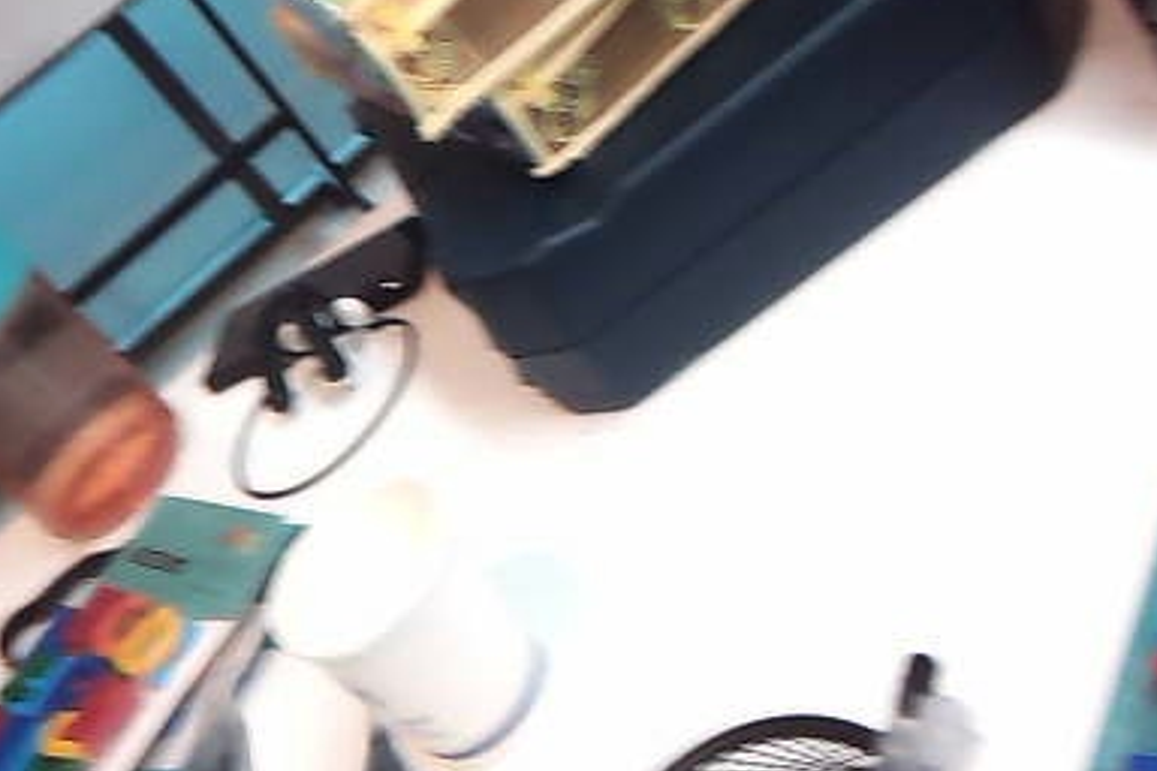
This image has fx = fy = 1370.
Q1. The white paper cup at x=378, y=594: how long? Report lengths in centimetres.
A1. 9.7

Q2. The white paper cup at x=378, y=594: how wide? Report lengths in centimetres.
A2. 5.4

